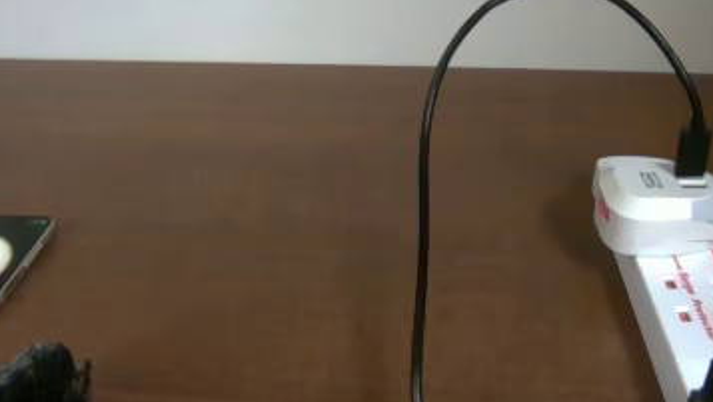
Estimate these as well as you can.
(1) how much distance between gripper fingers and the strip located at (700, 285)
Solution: 27.6 cm
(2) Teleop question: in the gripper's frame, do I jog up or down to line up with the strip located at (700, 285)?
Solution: down
